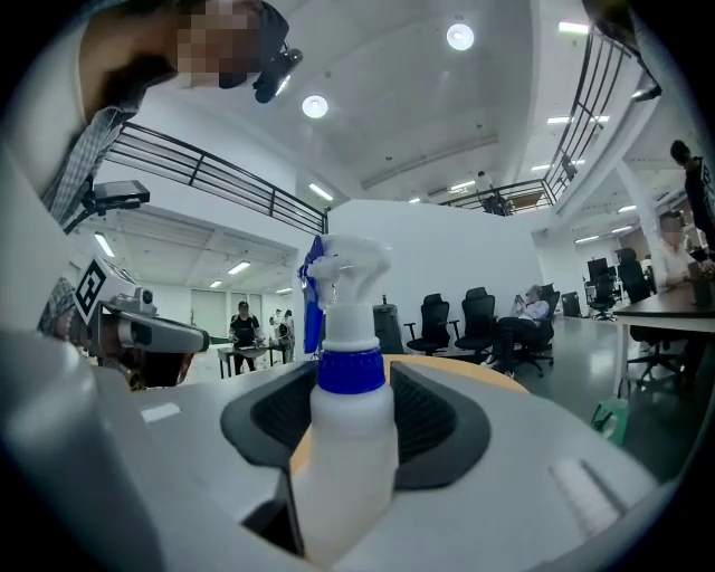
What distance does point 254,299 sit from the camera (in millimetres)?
5547

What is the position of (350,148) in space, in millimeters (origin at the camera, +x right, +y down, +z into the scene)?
(-166, -3137, 3262)

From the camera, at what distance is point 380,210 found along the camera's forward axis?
9.550 feet

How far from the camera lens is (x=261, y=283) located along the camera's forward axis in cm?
492.4

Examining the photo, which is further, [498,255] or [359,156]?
[359,156]

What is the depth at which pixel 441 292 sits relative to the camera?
2.243m

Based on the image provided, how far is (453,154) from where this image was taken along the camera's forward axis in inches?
131.45

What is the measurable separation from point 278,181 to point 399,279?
9.523 feet

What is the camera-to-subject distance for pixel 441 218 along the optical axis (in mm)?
2352

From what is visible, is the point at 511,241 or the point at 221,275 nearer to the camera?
the point at 511,241

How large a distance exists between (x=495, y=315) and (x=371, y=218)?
2.520 m

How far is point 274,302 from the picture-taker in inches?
222.21

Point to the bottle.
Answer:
(349, 447)

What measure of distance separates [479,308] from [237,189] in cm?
392.1

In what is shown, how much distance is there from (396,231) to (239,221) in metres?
2.464

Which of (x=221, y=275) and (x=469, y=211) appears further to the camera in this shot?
(x=221, y=275)

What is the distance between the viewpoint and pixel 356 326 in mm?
79

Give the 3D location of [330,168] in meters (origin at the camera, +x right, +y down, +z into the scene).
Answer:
(-0.675, -2.861, 3.652)
